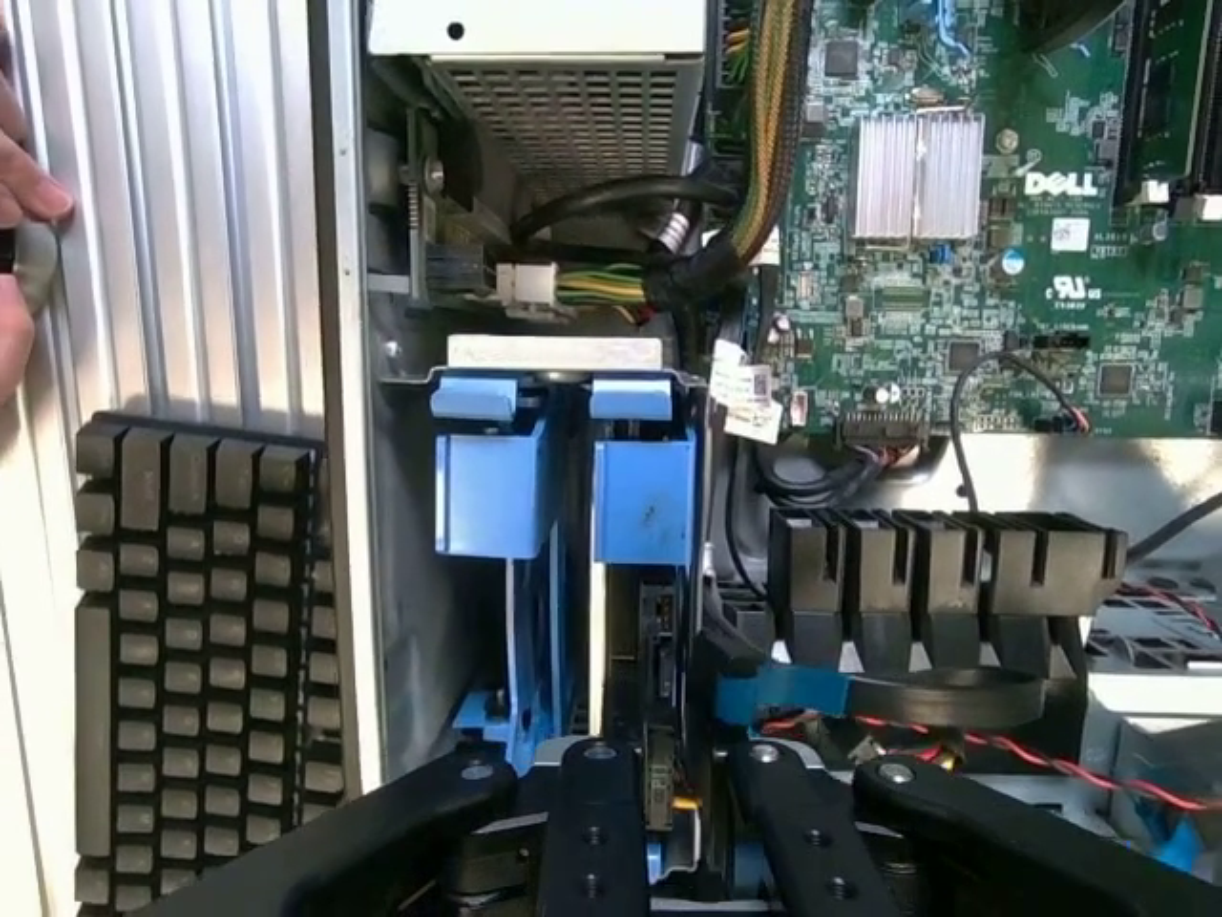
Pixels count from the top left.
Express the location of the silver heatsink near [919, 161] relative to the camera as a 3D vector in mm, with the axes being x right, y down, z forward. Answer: (111, -109, 267)
